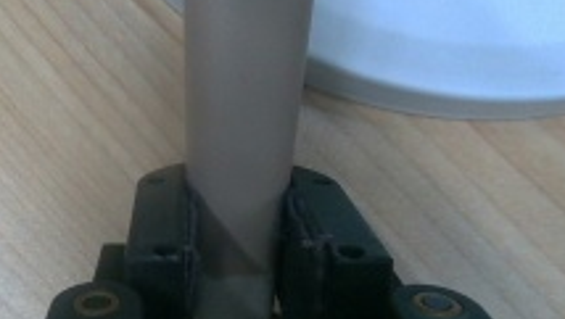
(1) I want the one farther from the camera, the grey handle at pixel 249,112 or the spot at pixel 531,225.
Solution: the spot at pixel 531,225
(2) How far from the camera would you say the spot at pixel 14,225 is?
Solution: 11.4 cm
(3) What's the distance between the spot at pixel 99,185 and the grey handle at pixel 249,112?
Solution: 5.5 cm
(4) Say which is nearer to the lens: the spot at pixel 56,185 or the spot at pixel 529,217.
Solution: the spot at pixel 56,185
